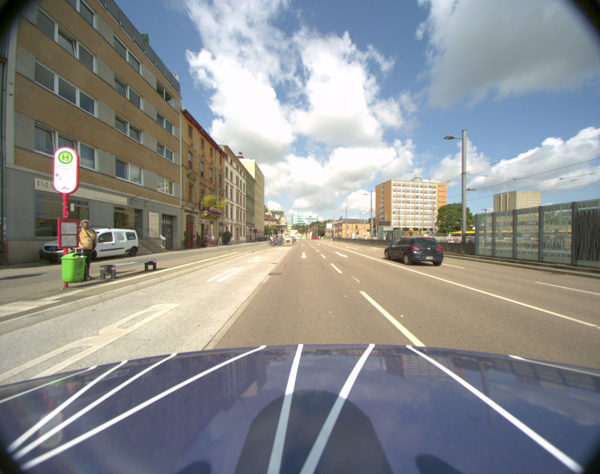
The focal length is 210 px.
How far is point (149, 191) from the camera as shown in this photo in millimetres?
18035

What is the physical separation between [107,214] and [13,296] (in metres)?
10.6

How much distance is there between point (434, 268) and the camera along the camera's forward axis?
10.8m

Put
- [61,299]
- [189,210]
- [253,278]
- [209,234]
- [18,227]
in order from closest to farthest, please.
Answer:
[61,299] < [253,278] < [18,227] < [189,210] < [209,234]

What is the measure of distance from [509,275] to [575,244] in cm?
271

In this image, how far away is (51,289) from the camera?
617 cm

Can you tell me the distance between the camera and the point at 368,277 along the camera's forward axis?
8.39 meters

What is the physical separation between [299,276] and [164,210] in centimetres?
1775

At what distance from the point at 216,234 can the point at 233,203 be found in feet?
34.6

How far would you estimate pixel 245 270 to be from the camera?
398 inches

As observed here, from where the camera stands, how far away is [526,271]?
9.95m

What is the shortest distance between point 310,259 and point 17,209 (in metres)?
15.2

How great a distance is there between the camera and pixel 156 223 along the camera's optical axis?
18.9m

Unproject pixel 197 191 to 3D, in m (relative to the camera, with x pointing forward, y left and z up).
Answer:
(25.87, 12.77, 5.92)

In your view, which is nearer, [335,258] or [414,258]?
[414,258]

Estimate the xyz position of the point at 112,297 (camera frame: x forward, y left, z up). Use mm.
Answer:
(5016, 4487, -1390)

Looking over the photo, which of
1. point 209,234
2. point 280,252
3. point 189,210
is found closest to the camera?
point 280,252

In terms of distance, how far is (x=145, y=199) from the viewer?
17572mm

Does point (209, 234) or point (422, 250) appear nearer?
point (422, 250)

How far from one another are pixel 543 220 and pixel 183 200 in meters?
27.8

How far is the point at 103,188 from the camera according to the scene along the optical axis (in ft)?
45.4

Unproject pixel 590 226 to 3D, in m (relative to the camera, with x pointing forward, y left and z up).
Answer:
(8.24, -11.30, 0.52)

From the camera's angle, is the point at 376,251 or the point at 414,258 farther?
the point at 376,251
